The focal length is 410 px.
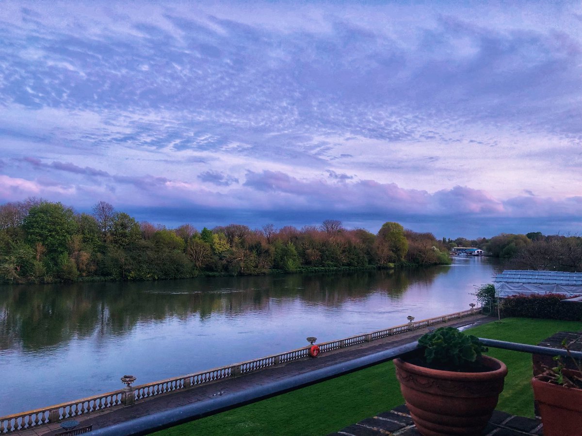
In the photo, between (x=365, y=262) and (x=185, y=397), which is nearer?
(x=185, y=397)

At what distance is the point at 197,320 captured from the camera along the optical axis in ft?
96.5

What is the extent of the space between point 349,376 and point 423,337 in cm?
1292

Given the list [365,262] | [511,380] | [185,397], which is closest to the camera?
[511,380]

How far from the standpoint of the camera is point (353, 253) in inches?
2968

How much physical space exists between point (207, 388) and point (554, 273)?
81.2 feet

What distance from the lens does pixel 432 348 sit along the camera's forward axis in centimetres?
258

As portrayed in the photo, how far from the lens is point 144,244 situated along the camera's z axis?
5578cm

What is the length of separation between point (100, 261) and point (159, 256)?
7185mm

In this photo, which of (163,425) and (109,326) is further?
(109,326)

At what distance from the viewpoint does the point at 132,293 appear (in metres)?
41.5

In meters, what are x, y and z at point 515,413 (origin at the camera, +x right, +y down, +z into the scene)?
(4.54, 3.96, 8.38)

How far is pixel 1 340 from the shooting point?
23.7 meters

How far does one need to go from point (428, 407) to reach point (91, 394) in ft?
56.3

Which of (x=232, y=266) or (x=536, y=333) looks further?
(x=232, y=266)

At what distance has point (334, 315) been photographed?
32156 millimetres

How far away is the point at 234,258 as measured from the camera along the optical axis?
61.0 m

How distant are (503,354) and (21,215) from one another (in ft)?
192

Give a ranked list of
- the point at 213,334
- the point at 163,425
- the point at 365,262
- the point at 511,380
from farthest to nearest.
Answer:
the point at 365,262, the point at 213,334, the point at 511,380, the point at 163,425

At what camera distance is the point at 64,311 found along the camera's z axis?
3222 cm

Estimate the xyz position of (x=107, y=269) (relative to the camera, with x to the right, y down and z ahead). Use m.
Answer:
(-22.94, 6.45, 51.84)

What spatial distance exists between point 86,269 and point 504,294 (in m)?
45.7

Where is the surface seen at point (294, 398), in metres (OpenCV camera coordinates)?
(0.11, 5.38, 12.33)
